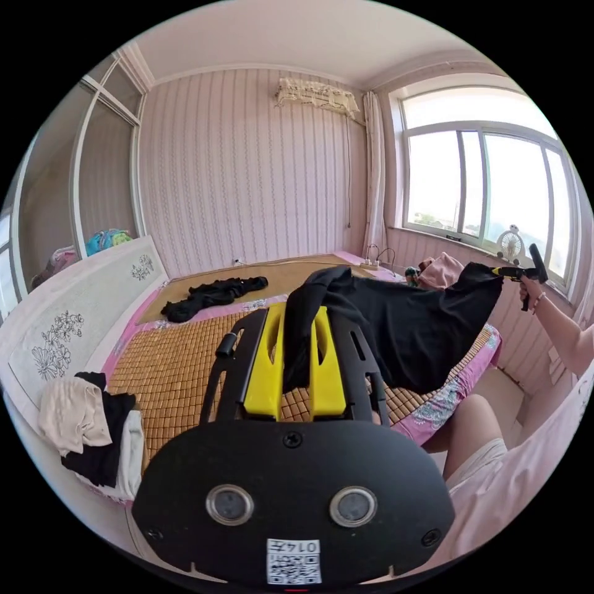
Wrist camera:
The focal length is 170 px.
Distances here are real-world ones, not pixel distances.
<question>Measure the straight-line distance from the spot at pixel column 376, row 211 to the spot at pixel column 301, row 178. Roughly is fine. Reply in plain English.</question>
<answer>The distance from the spot at pixel column 376, row 211 to the spot at pixel column 301, row 178 is 1.1 m.</answer>
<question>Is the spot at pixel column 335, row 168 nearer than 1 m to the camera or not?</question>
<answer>No.</answer>
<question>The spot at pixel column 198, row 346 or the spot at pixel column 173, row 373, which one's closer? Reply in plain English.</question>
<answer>Out of the spot at pixel column 173, row 373 and the spot at pixel column 198, row 346, closest to the camera is the spot at pixel column 173, row 373.</answer>
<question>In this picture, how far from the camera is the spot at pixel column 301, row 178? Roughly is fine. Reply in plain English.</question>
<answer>Relative to the camera, the spot at pixel column 301, row 178 sits at a depth of 1.9 m.</answer>
